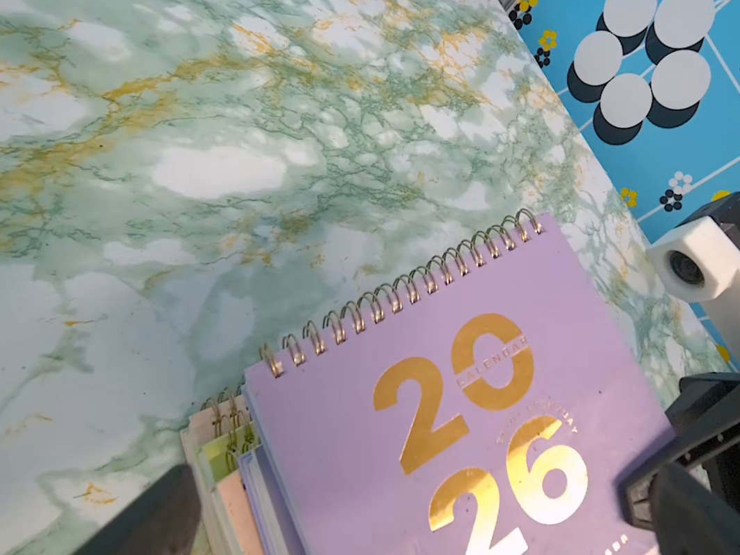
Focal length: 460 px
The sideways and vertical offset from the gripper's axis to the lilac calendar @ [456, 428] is 1.6 centimeters right and 6.3 centimeters down.
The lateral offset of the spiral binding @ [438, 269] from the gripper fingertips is 1.0 centimeters right.
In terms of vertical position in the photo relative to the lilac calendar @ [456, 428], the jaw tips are further down.
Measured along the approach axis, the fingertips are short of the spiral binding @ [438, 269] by 11.1 centimeters.
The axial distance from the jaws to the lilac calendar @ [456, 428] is 6.9 centimeters.
